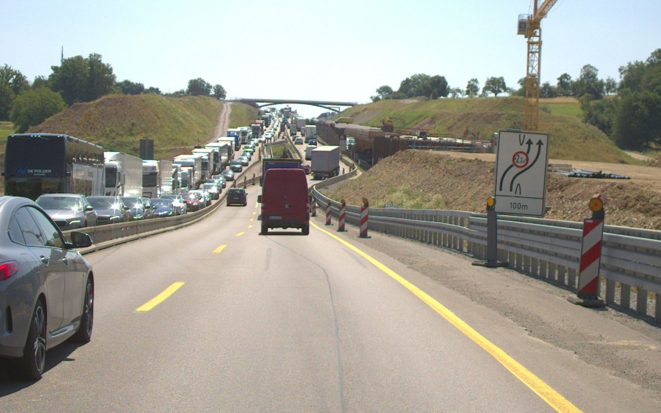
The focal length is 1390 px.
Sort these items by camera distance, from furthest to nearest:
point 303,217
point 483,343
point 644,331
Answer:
point 303,217
point 644,331
point 483,343

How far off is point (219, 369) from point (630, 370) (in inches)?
139

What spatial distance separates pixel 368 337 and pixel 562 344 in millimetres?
1940

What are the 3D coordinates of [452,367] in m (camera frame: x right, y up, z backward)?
(1.04, -1.37, -11.87)

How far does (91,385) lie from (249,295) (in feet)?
29.0

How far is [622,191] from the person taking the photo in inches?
2250

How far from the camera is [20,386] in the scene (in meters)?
9.50

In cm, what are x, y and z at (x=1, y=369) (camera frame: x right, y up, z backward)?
(-219, -108, -920)

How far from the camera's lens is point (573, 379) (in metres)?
11.3

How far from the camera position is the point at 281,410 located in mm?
9312

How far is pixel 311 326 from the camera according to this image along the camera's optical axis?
15.2m

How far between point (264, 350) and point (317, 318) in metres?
3.39

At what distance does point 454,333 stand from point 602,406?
15.8ft

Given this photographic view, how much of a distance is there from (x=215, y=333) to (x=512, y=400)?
4.78m

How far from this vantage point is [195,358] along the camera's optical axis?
39.9 ft

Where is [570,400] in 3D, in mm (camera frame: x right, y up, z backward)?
(1747, -1402, -10122)

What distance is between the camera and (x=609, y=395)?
1046cm

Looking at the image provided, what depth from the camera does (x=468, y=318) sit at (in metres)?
16.4

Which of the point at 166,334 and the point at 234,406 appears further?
the point at 166,334

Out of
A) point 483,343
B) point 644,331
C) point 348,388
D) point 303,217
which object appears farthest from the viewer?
point 303,217

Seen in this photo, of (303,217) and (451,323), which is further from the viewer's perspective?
(303,217)

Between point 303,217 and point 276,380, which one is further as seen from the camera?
point 303,217

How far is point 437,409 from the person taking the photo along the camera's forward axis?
31.4 feet
